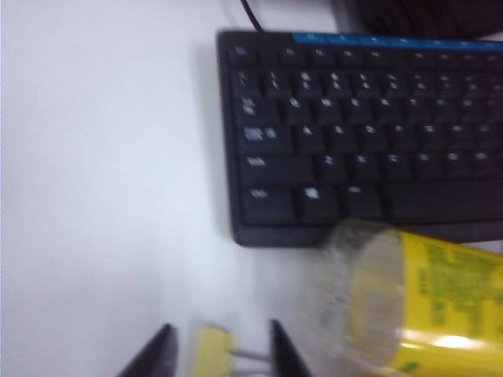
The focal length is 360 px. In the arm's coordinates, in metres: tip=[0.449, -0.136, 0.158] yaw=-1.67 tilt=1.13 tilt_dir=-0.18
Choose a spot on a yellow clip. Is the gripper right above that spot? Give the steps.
Yellow clip: pixel (215, 343)
Going straight down, the gripper lands at: (206, 373)
Error right in the image ≈ 0.003 m
Error up in the image ≈ 0.012 m
Image right, in the arm's axes = (cos(yaw), sin(yaw)) = (cos(-1.67), sin(-1.67)) = (-0.099, -0.995)
Image up, in the arm's axes = (-sin(yaw), cos(yaw)) = (0.995, -0.099)
Move = error right * image right + error up * image up = 0.003 * (-0.099, -0.995) + 0.012 * (0.995, -0.099) = (0.012, -0.004) m
Goal = tip + move = (0.449, -0.136) + (0.012, -0.004) = (0.461, -0.140) m
Distance to move = sqrt(0.012^2 + (-0.004)^2) = 0.013 m
Lined up (within 0.02 m)? 0.013 < 0.02, so yes
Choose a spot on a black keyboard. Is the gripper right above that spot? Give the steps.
Black keyboard: pixel (380, 129)
Going straight down, the gripper lands at: (206, 373)
Error right in the image ≈ 0.084 m
Error up in the image ≈ 0.124 m
Image right, in the arm's axes = (cos(yaw), sin(yaw)) = (cos(-1.67), sin(-1.67)) = (-0.099, -0.995)
Image up, in the arm's axes = (-sin(yaw), cos(yaw)) = (0.995, -0.099)
Move = error right * image right + error up * image up = 0.084 * (-0.099, -0.995) + 0.124 * (0.995, -0.099) = (0.115, -0.096) m
Goal = tip + move = (0.449, -0.136) + (0.115, -0.096) = (0.564, -0.232) m
Distance to move = sqrt(0.115^2 + (-0.096)^2) = 0.150 m
Lined up (within 0.02 m)? 0.150 >= 0.02, so no
